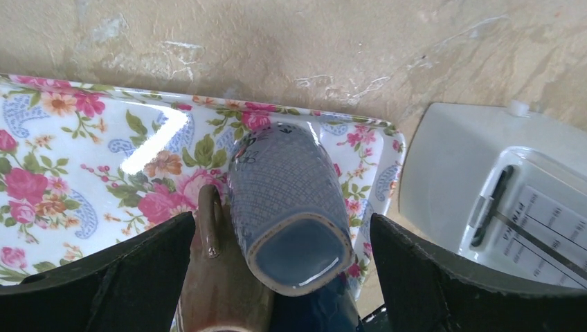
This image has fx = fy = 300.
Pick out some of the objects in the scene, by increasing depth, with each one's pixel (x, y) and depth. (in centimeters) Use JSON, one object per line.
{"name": "blue ceramic mug", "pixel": [289, 219], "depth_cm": 11.9}
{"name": "brown ceramic mug", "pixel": [220, 292], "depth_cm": 15.2}
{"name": "white kitchen scale", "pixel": [501, 189], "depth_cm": 16.1}
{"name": "floral tray", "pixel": [86, 169], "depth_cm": 18.7}
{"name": "dark blue mug", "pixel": [331, 308], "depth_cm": 19.4}

